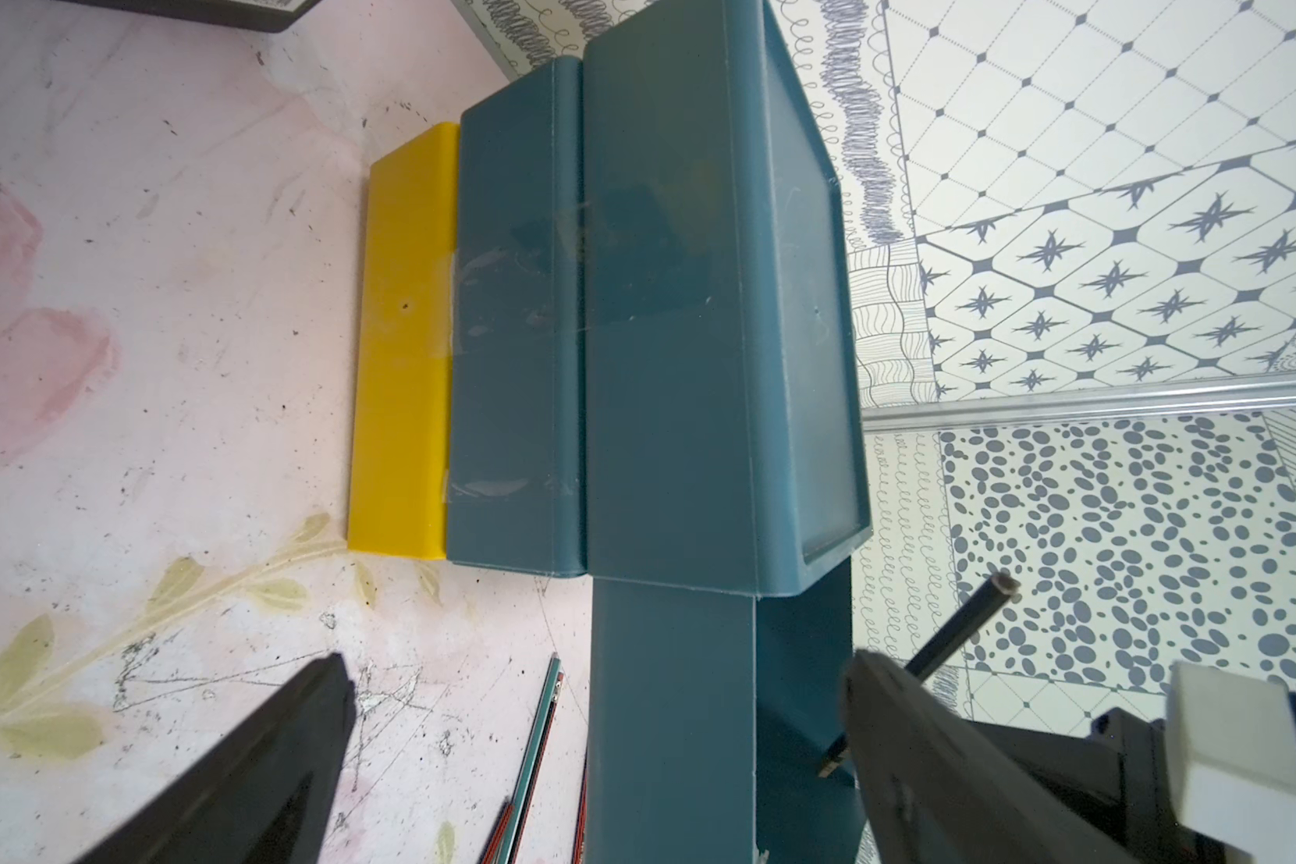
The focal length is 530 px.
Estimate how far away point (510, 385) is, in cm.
21.7
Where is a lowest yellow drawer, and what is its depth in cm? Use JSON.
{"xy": [398, 497], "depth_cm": 24.6}
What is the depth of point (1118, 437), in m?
0.72
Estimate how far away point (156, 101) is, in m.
0.23
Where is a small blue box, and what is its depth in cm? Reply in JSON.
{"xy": [517, 279], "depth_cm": 22.2}
